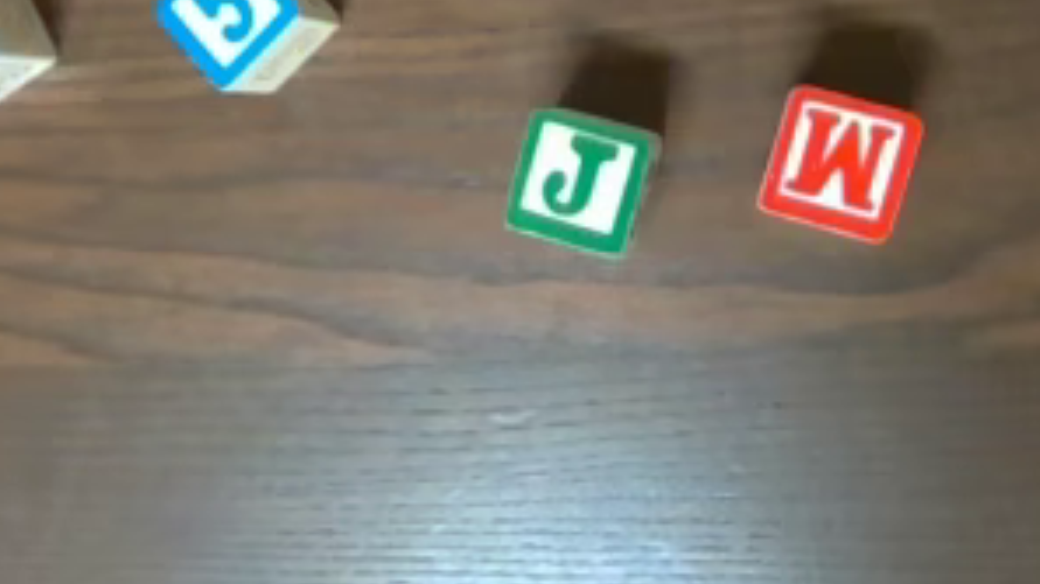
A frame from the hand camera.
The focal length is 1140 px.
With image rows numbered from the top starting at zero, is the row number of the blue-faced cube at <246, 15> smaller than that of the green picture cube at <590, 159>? Yes
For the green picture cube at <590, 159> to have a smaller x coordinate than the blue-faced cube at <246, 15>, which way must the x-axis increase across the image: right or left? Left
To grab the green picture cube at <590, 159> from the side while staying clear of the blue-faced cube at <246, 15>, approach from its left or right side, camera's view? Right
